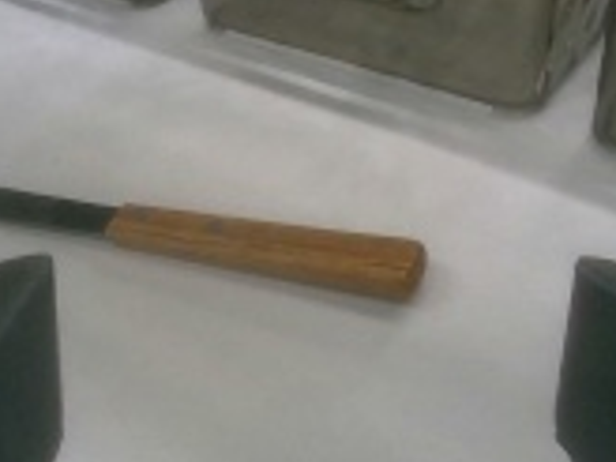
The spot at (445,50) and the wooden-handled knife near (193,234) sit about one hundred seven millimetres from each other.
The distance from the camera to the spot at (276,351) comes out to two hundred twenty-one millimetres.
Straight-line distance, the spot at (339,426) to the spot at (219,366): thirty-eight millimetres.
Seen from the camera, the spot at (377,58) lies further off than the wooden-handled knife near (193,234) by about fifty-eight millimetres.
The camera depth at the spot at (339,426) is two hundred two millimetres.
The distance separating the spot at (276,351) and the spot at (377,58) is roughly one hundred twenty-nine millimetres.
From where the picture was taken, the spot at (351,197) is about two hundred sixty-three millimetres away.
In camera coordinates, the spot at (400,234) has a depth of two hundred forty-eight millimetres.
